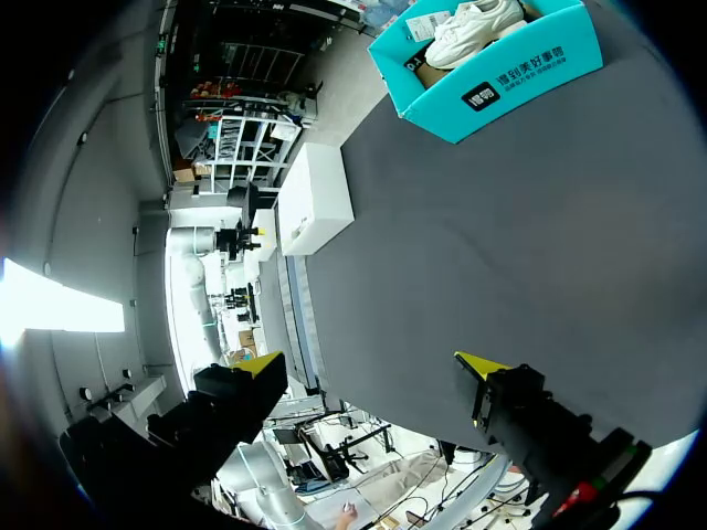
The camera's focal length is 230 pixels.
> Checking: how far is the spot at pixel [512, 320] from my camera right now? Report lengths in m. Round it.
0.35 m
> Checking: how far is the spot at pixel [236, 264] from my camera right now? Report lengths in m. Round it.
3.66 m
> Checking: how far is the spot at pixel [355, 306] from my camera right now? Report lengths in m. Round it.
0.76 m
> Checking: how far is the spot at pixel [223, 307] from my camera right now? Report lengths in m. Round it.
1.61 m
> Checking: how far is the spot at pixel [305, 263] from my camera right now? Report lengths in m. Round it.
1.11 m
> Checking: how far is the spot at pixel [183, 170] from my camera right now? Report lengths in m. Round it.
3.10 m
